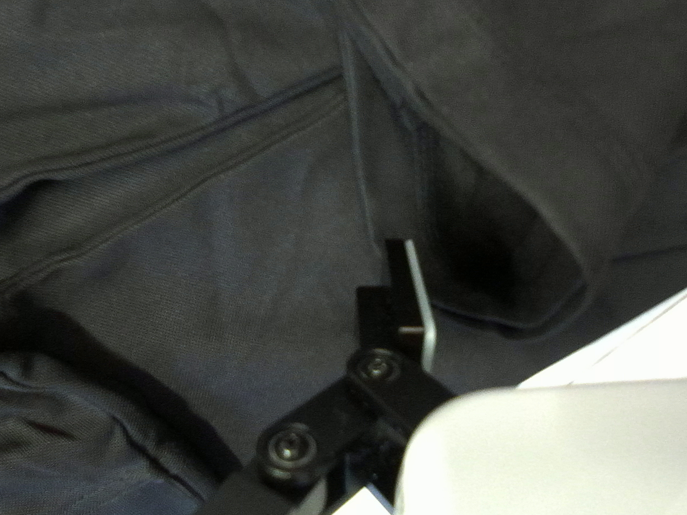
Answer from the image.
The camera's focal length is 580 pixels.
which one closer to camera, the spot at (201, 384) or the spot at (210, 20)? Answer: The nearer one is the spot at (210, 20).
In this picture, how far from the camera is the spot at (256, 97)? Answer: 169 millimeters.
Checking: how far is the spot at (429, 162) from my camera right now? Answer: The camera is 177 millimeters from the spot at (429, 162).
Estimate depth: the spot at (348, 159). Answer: Somewhere near 181 millimeters.
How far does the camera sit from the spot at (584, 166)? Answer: 160 millimeters.
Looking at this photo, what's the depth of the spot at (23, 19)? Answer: The depth is 152 millimeters.
